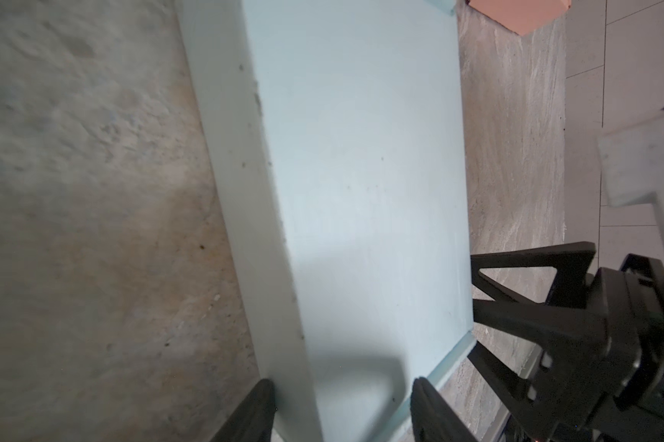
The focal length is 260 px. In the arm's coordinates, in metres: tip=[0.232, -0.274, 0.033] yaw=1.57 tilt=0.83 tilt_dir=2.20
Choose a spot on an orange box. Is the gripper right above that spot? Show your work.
Orange box: at (522, 16)
Going straight down, the gripper lands at: (340, 392)
Error right in the picture ≈ 0.234 m
Error up in the picture ≈ 0.252 m
Picture right, in the arm's axes = (cos(yaw), sin(yaw)) = (cos(1.57), sin(1.57)) = (0.001, 1.000)
Picture up, in the arm's axes = (-sin(yaw), cos(yaw)) = (-1.000, 0.001)
Move = error right × picture right + error up × picture up = 0.234 × (0.001, 1.000) + 0.252 × (-1.000, 0.001) = (-0.252, 0.234) m
Target = tip + move = (0.232, -0.274) + (-0.252, 0.234) = (-0.020, -0.040) m
Length of the move = √((-0.252)² + 0.234²) = 0.344 m
Lined up (within 0.02 m)? 0.344 ≥ 0.02, so no
